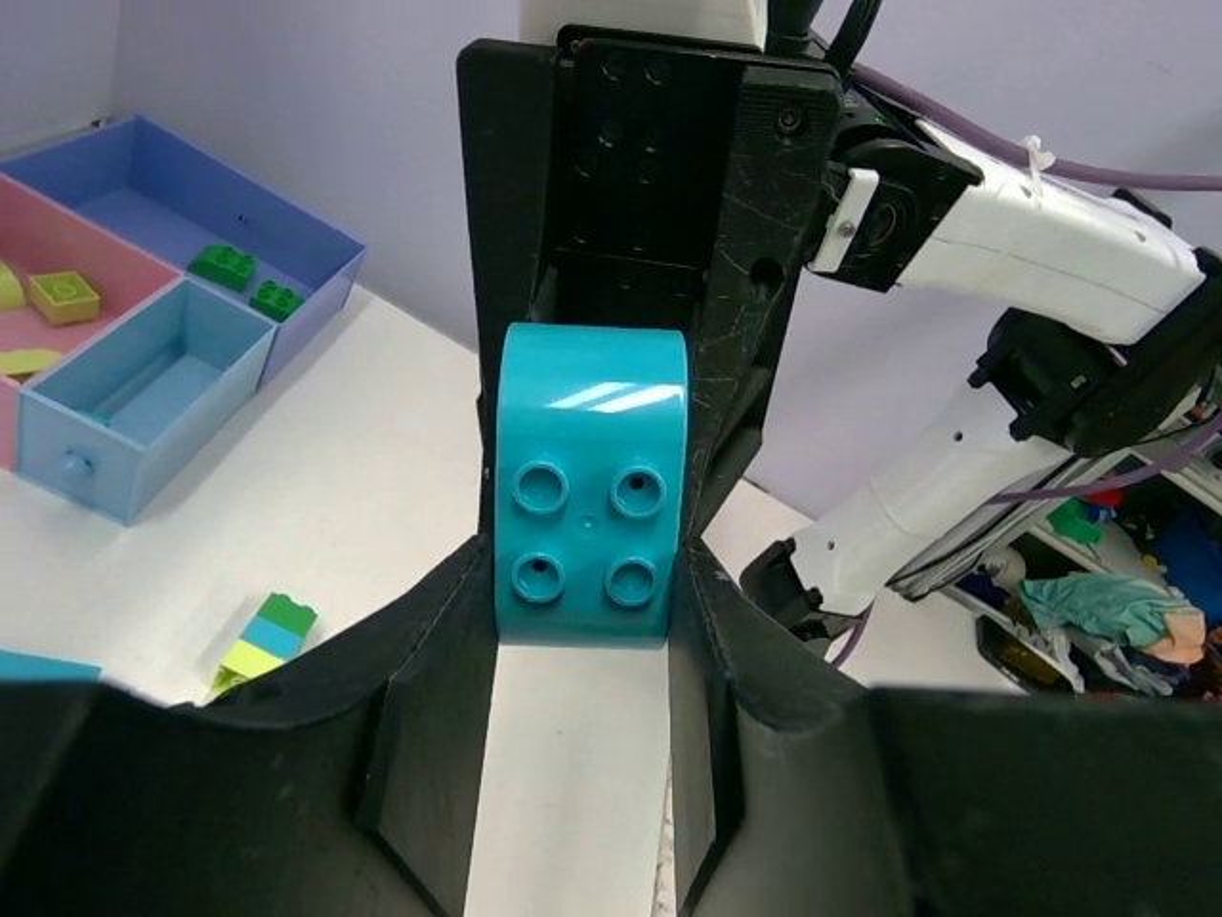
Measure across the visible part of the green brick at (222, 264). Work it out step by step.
Physical span ≈ 4.7 cm
Edges: (198, 254), (251, 276)
Span in the image = sqrt((251 - 198)^2 + (276 - 254)^2) = 57 px
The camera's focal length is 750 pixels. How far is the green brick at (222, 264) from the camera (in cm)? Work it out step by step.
Depth = focal length * physical span / span in the image = 750 * 4.7 / 57 = 61.8 cm
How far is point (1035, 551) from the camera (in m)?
2.688
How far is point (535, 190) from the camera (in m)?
0.163
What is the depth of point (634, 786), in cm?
53.9
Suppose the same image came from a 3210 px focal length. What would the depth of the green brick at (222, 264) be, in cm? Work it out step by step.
Depth = focal length * physical span / span in the image = 3210 * 4.7 / 57 = 264.7 cm
